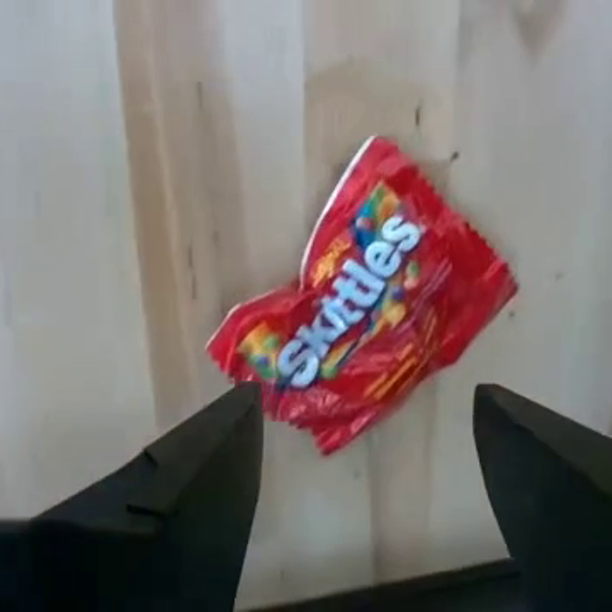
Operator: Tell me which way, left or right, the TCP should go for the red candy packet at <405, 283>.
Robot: Right.
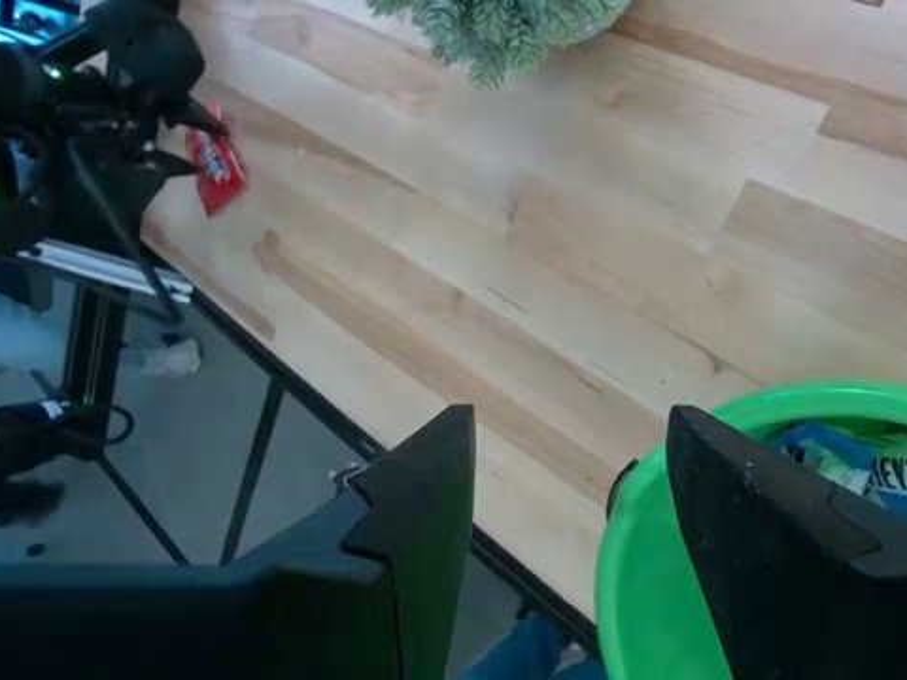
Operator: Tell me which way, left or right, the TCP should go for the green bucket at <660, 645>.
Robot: Right.
